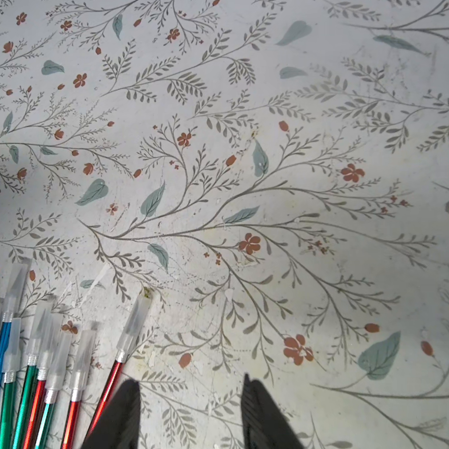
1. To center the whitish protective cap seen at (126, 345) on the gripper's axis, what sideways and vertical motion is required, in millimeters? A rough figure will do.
Go 52 millimetres left and 87 millimetres down.
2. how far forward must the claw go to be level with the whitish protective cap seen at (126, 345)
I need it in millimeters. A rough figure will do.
101 millimetres along the approach axis.
